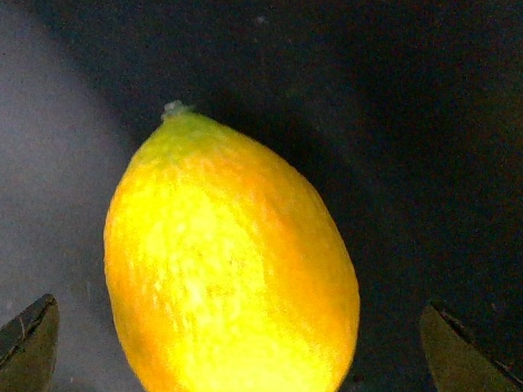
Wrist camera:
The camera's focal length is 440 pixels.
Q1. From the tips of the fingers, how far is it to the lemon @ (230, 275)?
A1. 1.5 cm away.

